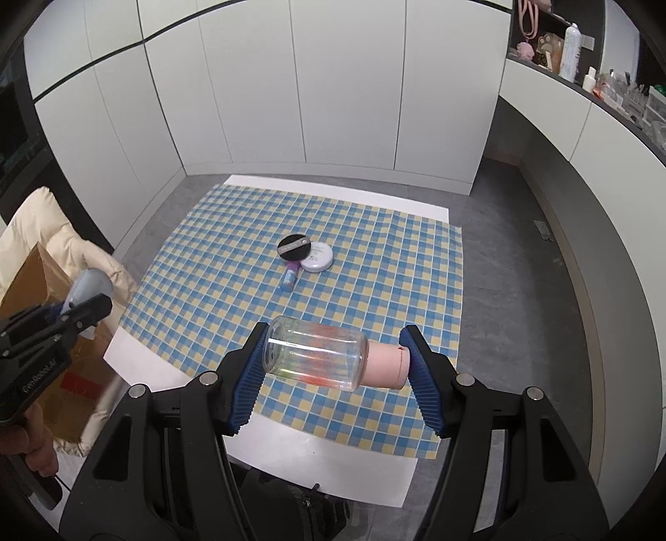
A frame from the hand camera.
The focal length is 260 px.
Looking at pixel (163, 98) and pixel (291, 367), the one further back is pixel (163, 98).
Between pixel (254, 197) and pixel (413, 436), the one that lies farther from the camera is pixel (254, 197).
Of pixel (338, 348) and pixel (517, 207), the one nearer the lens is pixel (338, 348).
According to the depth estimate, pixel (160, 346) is 13 in from the camera.
